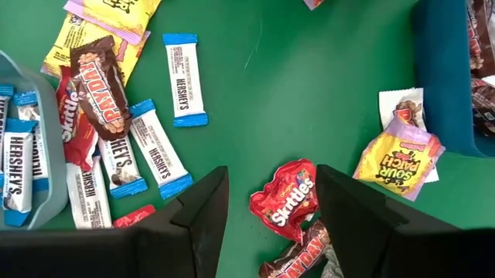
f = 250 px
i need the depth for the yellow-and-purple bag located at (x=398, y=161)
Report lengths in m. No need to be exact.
Depth: 0.24 m.
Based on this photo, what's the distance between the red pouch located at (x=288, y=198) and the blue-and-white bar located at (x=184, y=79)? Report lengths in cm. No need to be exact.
15 cm
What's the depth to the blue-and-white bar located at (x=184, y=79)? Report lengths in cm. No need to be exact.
About 25 cm from the camera.
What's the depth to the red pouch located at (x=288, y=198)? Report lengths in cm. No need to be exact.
The camera is 24 cm from the red pouch located at (x=288, y=198).
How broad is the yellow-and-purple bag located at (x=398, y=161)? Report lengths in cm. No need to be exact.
Looks like 6 cm.
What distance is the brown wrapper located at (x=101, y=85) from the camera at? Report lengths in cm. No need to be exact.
About 22 cm from the camera.
